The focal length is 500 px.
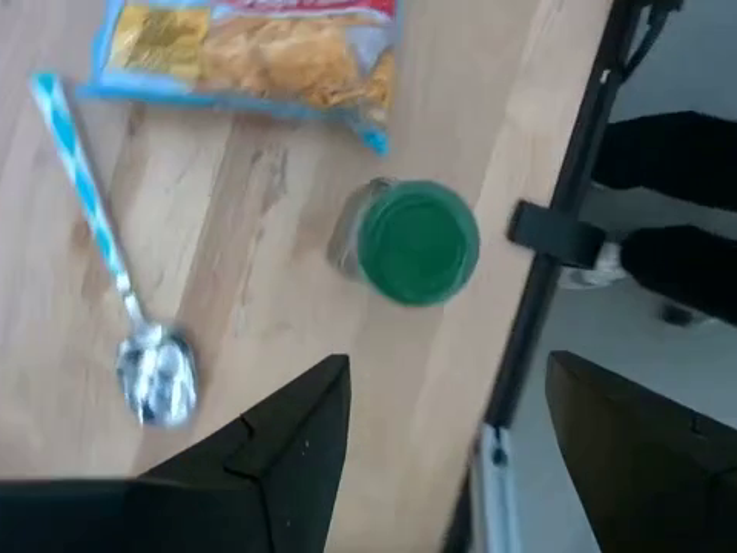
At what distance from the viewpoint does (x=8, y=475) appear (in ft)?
0.856

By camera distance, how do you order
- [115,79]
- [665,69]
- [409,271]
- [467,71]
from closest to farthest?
[409,271], [115,79], [467,71], [665,69]

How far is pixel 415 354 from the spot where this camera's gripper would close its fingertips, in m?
0.182

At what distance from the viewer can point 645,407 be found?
73mm

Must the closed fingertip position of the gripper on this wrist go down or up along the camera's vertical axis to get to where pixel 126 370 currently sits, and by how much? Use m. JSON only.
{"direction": "down", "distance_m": 0.027}

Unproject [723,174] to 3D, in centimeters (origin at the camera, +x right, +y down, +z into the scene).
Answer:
(57.7, -16.6, 76.8)

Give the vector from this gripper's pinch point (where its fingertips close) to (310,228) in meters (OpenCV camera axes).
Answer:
(-0.048, -0.046, 0.164)

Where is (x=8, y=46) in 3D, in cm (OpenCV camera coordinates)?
(-16.9, -10.8, 24.3)

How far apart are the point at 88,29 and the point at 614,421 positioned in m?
0.283

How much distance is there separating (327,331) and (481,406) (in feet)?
0.344

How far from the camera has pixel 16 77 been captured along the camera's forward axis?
9.65 inches

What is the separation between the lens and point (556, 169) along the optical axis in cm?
29.1

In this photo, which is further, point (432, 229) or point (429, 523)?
point (429, 523)

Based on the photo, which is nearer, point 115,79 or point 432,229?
point 432,229

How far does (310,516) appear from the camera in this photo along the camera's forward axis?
0.253 ft

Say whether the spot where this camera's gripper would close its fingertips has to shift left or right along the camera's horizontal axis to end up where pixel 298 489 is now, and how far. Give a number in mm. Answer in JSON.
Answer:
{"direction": "left", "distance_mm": 27}

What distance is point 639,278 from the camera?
1.044 m

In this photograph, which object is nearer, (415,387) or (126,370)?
(126,370)

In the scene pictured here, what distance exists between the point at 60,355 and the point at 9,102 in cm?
12.5

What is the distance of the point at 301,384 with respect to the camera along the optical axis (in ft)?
0.290

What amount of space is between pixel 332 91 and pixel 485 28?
111 millimetres

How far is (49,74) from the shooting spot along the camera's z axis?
24.1 centimetres

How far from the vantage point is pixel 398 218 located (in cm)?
16.9

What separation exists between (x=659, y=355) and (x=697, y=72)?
70.8 cm

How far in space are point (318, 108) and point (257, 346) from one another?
0.129 m

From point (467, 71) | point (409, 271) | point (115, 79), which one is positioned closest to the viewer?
point (409, 271)

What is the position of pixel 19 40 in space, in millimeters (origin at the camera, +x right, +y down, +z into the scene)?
(-164, -111, 244)
